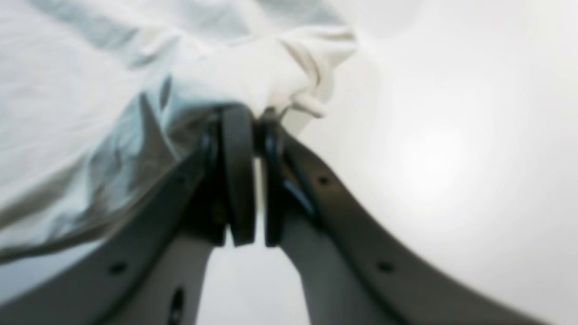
Input: The surface at column 503, row 237 and the surface at column 577, row 90: which of them is farther from the lens?
Output: My answer is the surface at column 577, row 90.
Input: Not the pixel distance, the real one: how far is the surface at column 503, row 237 from the surface at column 469, row 197? Give it in centimeters.
Output: Looks like 3.1 cm.
Input: What's the depth of the surface at column 469, row 197 in this frame? Give it in centimeters.
Output: It's about 22.7 cm away.
